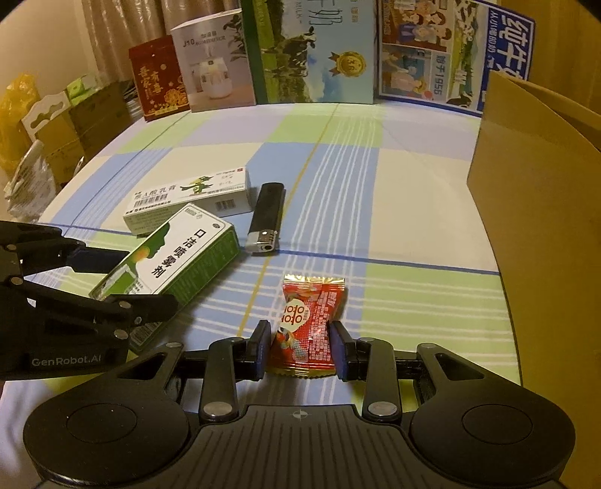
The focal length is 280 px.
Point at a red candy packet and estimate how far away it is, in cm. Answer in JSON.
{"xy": [308, 324], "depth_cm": 14.5}
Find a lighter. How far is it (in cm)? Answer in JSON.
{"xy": [267, 218], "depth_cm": 23.4}
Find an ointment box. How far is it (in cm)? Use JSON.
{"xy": [188, 199], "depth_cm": 23.0}
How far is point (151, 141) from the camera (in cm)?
40.3
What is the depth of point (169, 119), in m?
0.463
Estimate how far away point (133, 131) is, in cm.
45.3
